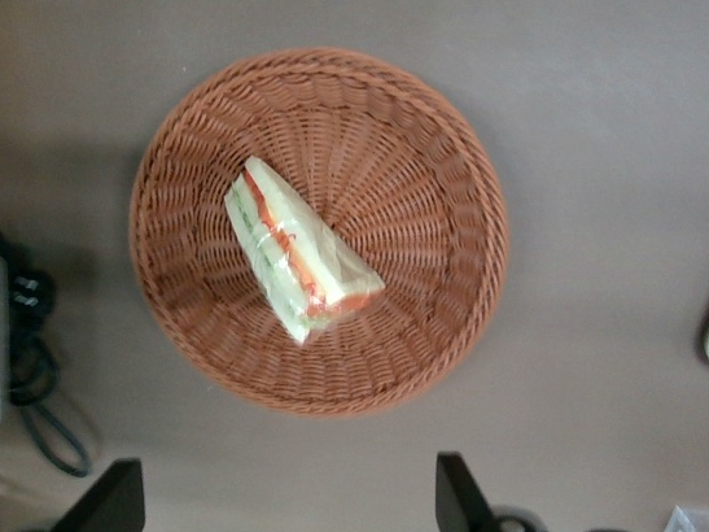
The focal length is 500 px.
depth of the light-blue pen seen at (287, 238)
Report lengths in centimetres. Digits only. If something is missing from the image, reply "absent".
absent
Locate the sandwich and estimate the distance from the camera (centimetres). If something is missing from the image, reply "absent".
(298, 249), 34.5cm
